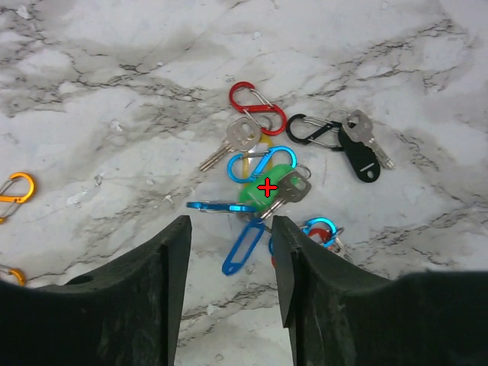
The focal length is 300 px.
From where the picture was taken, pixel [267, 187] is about 22 cm away.
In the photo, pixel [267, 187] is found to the right of the gripper.
